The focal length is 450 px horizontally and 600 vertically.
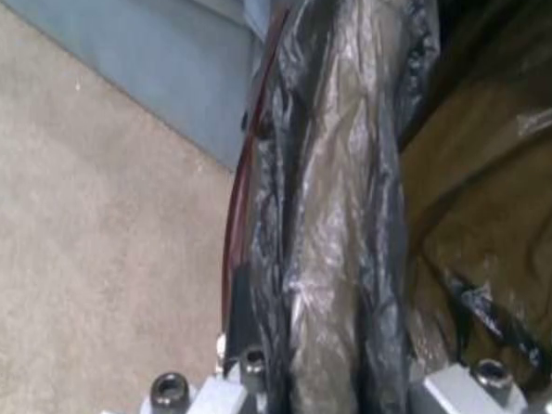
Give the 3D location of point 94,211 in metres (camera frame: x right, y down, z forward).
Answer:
(-0.219, 0.004, 0.540)

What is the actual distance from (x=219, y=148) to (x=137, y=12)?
0.161 m

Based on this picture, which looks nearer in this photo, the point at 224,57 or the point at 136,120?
the point at 224,57

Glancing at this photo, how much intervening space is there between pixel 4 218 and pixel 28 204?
29 millimetres

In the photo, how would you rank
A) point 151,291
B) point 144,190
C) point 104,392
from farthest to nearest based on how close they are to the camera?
point 144,190
point 151,291
point 104,392

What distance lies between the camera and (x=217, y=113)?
56.8 centimetres

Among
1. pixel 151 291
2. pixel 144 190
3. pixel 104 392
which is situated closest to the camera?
pixel 104 392

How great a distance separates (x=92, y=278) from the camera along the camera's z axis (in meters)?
0.485

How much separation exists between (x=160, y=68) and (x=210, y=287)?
234 millimetres

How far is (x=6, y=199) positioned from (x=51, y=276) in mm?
111

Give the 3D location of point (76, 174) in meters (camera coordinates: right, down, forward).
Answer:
(-0.252, -0.030, 0.568)

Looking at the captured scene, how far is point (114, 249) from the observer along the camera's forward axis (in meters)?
0.513

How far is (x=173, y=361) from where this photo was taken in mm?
447

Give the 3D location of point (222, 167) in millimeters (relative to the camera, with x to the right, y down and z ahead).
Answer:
(-74, -39, 623)

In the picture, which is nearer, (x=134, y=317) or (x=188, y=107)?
(x=134, y=317)

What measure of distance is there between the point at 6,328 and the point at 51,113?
0.883 ft

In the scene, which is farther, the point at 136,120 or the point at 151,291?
the point at 136,120

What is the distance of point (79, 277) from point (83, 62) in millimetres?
320

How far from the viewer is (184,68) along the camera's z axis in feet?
1.857

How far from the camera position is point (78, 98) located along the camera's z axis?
0.652m

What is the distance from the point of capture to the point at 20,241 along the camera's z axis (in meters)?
0.498

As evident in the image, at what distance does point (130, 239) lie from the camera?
0.526m

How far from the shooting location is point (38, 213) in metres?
0.524
